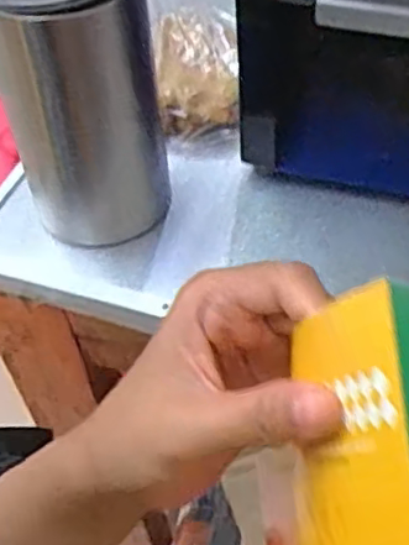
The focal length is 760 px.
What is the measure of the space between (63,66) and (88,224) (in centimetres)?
11.4

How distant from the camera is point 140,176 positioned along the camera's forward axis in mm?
464

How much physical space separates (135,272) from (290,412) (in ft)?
0.845

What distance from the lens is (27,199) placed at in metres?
0.513

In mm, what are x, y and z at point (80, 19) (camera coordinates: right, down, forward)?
(-59, -121, 362)

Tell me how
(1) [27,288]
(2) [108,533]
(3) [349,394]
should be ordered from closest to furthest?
(3) [349,394]
(2) [108,533]
(1) [27,288]

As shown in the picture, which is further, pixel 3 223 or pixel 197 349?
pixel 3 223

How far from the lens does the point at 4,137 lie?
112.7 centimetres

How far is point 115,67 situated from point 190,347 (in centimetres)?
19.8

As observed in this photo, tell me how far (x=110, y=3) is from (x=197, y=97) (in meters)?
0.172

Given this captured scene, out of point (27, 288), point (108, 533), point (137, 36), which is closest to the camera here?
point (108, 533)

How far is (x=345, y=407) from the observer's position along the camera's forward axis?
20.6 cm

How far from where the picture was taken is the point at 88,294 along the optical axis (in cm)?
45.8

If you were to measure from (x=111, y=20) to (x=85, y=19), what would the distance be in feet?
0.042

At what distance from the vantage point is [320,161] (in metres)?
0.504

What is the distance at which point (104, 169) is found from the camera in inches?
17.94

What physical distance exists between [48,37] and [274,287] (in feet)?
0.676

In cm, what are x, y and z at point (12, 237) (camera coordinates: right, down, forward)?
(-12.2, -2.2, 49.7)

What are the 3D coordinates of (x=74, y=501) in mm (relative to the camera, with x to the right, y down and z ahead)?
(-49, 86, 298)

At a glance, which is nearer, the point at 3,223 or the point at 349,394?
the point at 349,394

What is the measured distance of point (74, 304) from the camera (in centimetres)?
47.0

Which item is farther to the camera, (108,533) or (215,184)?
(215,184)

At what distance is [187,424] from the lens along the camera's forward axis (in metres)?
0.243
